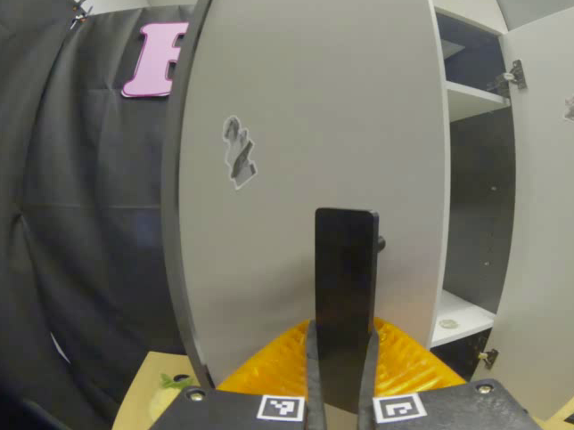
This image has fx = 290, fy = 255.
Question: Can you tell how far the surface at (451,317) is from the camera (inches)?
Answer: 17.6 inches

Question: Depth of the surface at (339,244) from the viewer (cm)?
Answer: 13.1 centimeters

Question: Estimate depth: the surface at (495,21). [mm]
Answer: 280 millimeters

